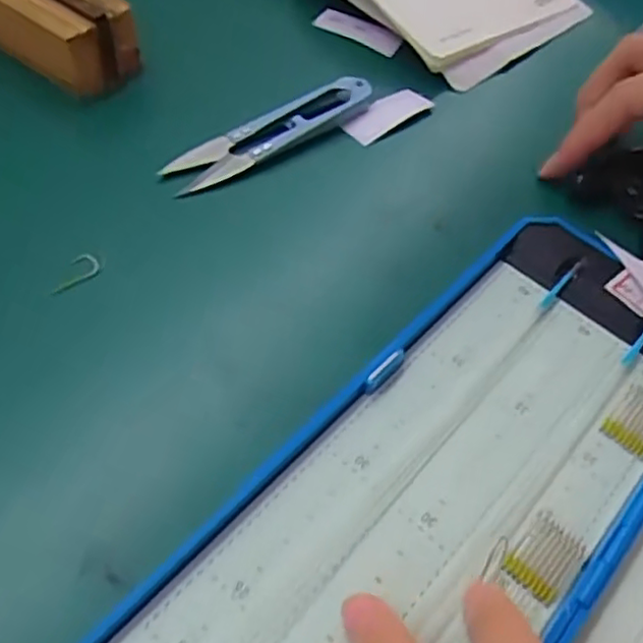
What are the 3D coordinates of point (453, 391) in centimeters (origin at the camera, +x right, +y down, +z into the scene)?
(4.4, 2.3, 22.3)

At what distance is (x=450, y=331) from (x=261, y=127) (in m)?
0.126

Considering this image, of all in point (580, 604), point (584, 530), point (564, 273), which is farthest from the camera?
point (564, 273)

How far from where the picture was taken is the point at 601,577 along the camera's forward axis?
18.3cm

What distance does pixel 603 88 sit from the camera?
290mm

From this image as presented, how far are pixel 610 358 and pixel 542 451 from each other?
48 millimetres

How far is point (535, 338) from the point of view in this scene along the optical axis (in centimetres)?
23.8

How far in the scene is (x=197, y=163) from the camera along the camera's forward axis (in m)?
0.278

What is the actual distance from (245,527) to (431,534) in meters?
0.054

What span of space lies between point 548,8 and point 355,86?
0.149 meters

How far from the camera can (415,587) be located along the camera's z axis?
0.606 feet

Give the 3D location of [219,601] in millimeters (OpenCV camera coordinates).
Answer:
(-27, 75, 178)

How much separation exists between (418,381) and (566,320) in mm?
64

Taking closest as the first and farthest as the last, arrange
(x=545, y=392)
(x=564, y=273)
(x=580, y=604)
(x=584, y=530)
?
(x=580, y=604) < (x=584, y=530) < (x=545, y=392) < (x=564, y=273)

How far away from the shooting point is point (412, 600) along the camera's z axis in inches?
7.20

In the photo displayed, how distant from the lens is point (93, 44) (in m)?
0.285

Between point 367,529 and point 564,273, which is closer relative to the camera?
point 367,529

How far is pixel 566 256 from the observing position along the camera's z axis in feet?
0.841

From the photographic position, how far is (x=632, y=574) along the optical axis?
0.189 metres

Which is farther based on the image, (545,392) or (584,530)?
(545,392)

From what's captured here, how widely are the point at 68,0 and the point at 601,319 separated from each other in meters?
0.254

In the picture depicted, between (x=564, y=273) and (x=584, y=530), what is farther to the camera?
(x=564, y=273)

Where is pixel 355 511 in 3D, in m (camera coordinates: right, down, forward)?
(0.010, 0.055, 0.195)
